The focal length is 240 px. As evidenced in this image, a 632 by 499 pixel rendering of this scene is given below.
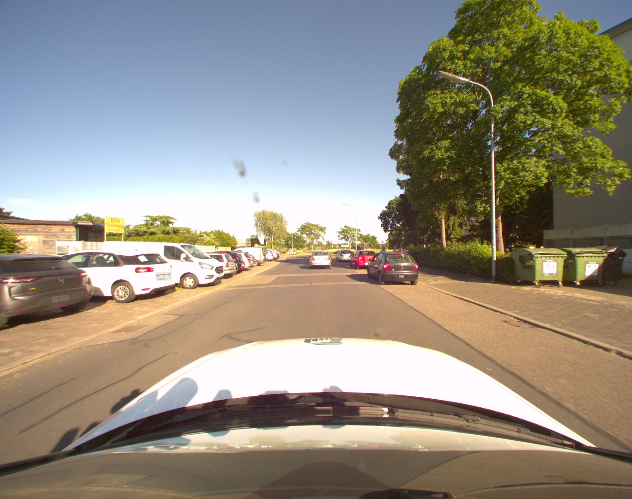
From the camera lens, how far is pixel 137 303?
7.48 meters

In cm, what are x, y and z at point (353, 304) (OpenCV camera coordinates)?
(92, 157, 661)

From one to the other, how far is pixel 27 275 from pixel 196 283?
4.85 metres

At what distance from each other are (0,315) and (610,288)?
55.2ft

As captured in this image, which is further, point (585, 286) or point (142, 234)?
point (142, 234)

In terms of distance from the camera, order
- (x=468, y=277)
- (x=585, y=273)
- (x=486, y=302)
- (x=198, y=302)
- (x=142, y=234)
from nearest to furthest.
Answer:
(x=486, y=302) → (x=198, y=302) → (x=585, y=273) → (x=468, y=277) → (x=142, y=234)

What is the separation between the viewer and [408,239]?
38.6 m

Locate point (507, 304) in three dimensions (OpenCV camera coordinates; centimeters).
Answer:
(520, 155, 659)

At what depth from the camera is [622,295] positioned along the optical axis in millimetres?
7107

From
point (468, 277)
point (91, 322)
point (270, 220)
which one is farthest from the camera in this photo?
point (270, 220)

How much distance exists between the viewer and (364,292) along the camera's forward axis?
865cm

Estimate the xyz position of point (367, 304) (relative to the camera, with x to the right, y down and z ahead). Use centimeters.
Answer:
(135, 158, 675)

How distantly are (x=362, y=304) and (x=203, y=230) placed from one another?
27023 mm

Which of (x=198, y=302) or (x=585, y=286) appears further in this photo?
(x=585, y=286)

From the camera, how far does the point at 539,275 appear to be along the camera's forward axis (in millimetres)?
8596

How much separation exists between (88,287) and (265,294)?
4.75 metres

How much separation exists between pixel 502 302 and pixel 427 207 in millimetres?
11470

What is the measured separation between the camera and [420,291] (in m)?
8.87

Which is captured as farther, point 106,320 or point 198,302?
point 198,302

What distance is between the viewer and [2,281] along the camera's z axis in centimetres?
463

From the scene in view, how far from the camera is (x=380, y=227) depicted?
52036mm

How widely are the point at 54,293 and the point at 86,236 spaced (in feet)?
36.9

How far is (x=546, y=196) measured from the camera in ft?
95.5
